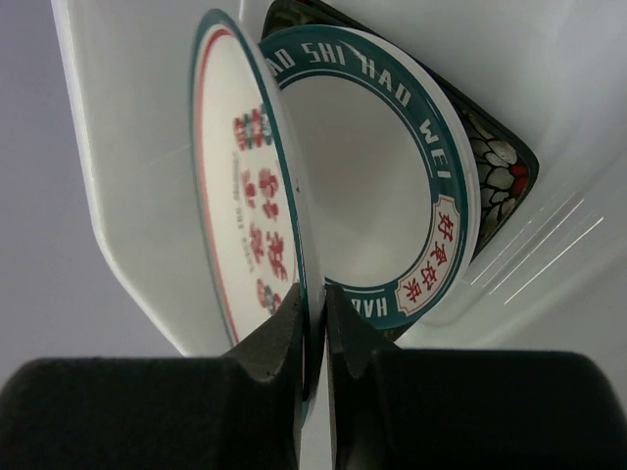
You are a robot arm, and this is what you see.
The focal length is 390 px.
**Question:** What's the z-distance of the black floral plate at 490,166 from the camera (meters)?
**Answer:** About 0.204 m.

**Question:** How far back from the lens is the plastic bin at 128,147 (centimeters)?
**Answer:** Looks like 26.8 cm.

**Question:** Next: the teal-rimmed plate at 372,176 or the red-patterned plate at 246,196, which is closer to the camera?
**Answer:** The red-patterned plate is closest.

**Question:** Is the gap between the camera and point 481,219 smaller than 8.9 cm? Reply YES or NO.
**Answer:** NO

